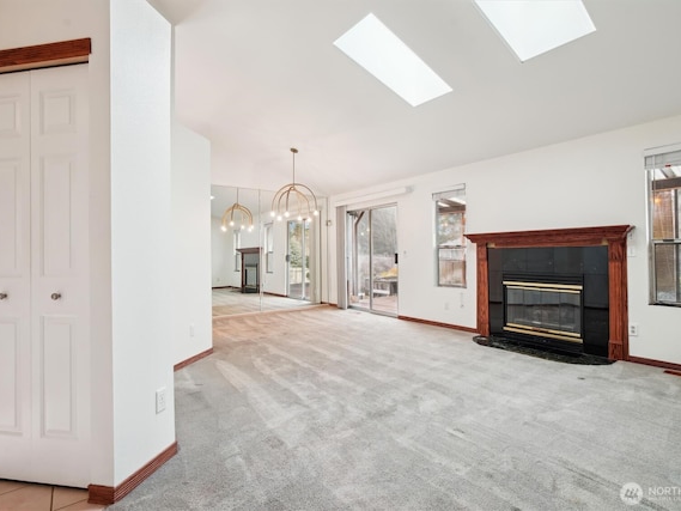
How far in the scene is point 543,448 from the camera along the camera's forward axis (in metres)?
1.93

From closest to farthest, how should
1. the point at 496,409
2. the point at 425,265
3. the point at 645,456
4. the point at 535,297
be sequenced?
the point at 645,456, the point at 496,409, the point at 535,297, the point at 425,265

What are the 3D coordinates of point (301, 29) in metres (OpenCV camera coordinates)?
(-0.36, -2.08, 2.95)

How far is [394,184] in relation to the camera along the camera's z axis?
605 centimetres

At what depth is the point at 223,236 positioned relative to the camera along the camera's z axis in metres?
6.40

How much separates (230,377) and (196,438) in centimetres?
109

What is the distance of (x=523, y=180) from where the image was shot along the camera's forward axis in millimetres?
4336

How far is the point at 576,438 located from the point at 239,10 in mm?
4055

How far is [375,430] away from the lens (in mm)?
2169

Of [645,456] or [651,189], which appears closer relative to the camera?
[645,456]

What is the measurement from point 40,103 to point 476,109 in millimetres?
3870

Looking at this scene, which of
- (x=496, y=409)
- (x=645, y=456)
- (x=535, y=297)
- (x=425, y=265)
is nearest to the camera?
(x=645, y=456)

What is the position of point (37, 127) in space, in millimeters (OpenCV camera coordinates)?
(-1627, -689, 1762)

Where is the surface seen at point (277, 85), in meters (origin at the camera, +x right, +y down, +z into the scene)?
(-0.74, -1.99, 3.77)

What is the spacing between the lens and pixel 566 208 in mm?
3966

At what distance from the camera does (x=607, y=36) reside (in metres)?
2.59

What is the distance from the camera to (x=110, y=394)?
62.3 inches

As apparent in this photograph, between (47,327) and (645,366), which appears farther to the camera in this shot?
(645,366)

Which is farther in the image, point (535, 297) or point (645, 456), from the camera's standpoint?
point (535, 297)

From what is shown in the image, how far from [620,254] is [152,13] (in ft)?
15.5

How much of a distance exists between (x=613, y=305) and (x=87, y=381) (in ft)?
15.7

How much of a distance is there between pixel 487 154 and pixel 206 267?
4.14 meters

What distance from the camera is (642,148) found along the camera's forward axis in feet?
11.2
